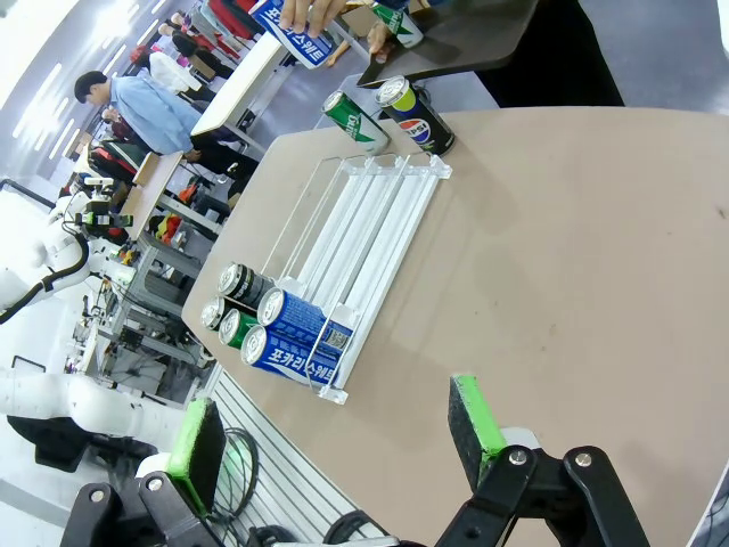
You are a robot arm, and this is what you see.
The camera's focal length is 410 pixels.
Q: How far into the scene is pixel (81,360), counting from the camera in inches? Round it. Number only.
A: 86
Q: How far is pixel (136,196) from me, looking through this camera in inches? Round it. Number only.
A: 102
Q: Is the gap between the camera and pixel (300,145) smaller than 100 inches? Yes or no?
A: Yes.
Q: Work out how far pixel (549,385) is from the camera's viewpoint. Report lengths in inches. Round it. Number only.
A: 15
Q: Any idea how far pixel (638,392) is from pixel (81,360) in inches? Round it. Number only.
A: 110
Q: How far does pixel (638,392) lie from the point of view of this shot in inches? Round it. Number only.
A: 12
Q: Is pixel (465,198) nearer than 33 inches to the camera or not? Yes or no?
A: Yes.
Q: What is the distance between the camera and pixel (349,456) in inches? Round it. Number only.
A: 20
